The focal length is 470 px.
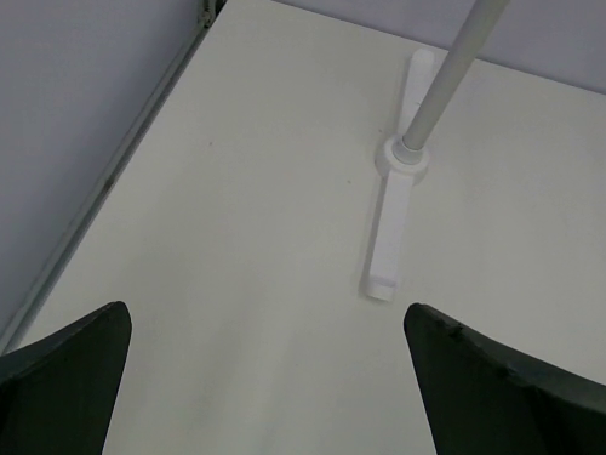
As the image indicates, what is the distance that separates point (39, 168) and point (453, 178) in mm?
456

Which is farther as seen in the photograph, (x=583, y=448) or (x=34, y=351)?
(x=34, y=351)

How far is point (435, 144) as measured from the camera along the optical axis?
602 mm

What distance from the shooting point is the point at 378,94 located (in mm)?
637

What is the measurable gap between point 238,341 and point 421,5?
50.8 centimetres

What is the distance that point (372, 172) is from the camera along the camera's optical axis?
1.865 feet

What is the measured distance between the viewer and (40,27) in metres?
0.401

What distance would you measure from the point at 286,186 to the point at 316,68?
199 millimetres

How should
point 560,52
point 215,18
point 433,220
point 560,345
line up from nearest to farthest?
point 560,345 < point 433,220 < point 560,52 < point 215,18

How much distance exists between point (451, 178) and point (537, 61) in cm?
24.6

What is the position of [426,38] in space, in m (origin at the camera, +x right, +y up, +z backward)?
(0.174, 0.268, -0.696)

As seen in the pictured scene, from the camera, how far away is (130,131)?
0.592 metres

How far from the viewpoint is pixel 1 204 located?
41.2 cm

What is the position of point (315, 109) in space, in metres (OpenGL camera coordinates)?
(0.015, 0.148, -0.610)

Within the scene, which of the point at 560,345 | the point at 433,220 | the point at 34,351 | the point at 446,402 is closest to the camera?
the point at 34,351

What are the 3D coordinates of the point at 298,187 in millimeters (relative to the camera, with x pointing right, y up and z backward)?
(-5, 45, -546)

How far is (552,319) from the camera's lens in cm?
49.7

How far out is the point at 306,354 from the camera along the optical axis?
0.448 metres

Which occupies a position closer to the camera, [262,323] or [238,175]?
[262,323]

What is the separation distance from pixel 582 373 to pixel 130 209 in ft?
1.623

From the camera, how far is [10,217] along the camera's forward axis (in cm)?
42.8

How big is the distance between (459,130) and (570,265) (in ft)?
0.688
